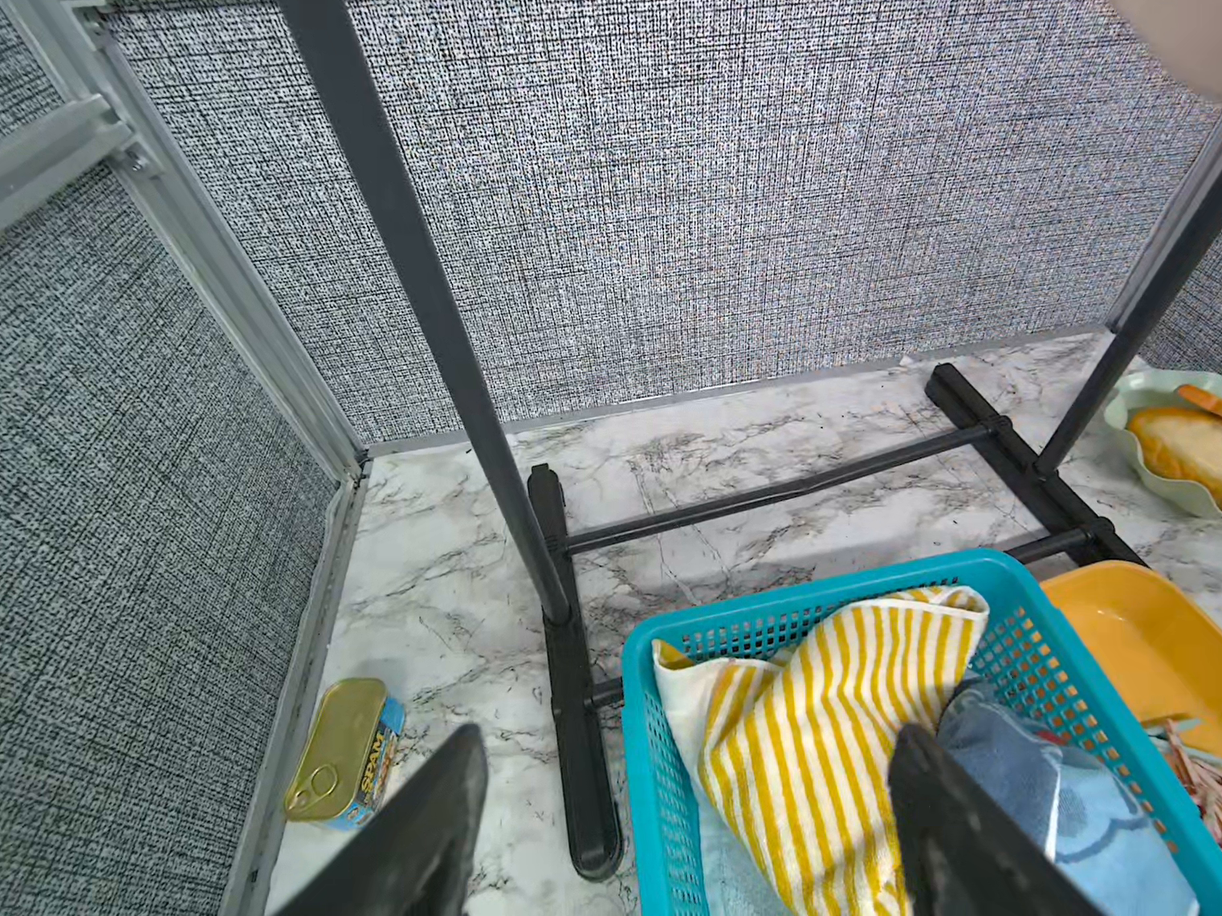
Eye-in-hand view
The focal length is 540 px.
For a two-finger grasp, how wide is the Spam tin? 66 mm
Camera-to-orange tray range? 469 mm
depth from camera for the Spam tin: 415 mm
